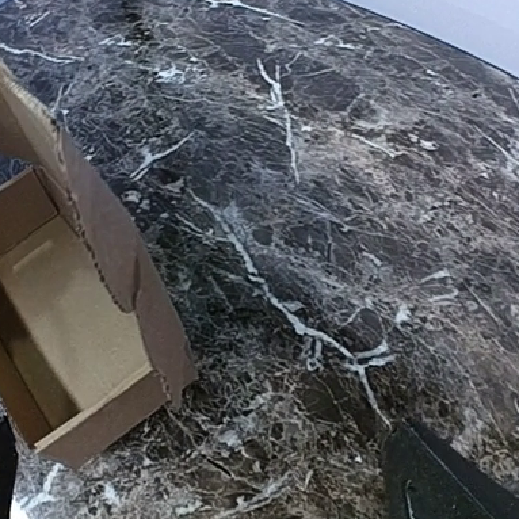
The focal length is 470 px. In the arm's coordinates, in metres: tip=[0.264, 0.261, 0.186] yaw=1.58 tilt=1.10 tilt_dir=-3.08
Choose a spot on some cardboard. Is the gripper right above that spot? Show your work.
Cardboard: pixel (69, 315)
Going straight down, the gripper lands at: (235, 490)
Offset right in the picture ≈ -0.106 m
Offset up in the picture ≈ 0.112 m
Picture right, in the arm's axes = (cos(yaw), sin(yaw)) = (cos(1.58), sin(1.58)) = (-0.009, 1.000)
Picture up, in the arm's axes = (-sin(yaw), cos(yaw)) = (-1.000, -0.009)
Move = offset right × picture right + offset up × picture up = -0.106 × (-0.009, 1.000) + 0.112 × (-1.000, -0.009) = (-0.111, -0.107) m
Goal = tip + move = (0.264, 0.261) + (-0.111, -0.107) = (0.153, 0.154) m
Distance to move = √((-0.111)² + (-0.107)²) = 0.154 m
Lined up (within 0.02 m)? 0.154 ≥ 0.02, so no
